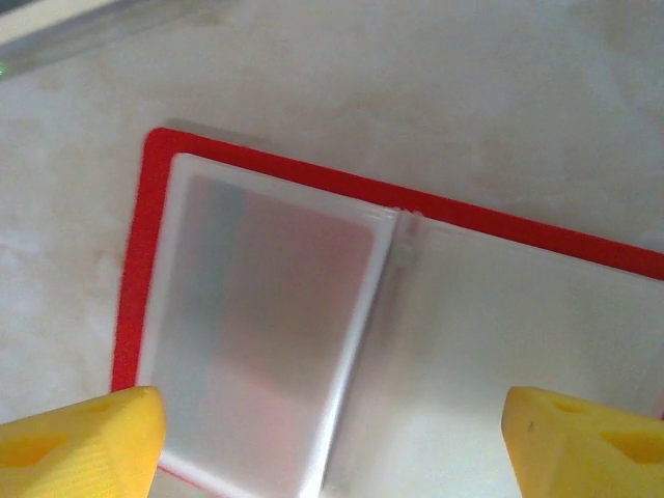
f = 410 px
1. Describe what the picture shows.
Two yellow gripper fingers reach in from the lower corners over an open red-edged holder with clear plastic sleeves, lying on a pale mottled surface, with part of a light-coloured edge at the top left.
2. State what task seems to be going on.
The yellow-fingered gripper seems to be positioned over an open red-edged holder, perhaps to handle it or something in its sleeves, but the exact task isn't clear.
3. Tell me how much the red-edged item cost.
I can't tell its price from the photo.
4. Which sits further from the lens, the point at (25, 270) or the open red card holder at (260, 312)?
the point at (25, 270)
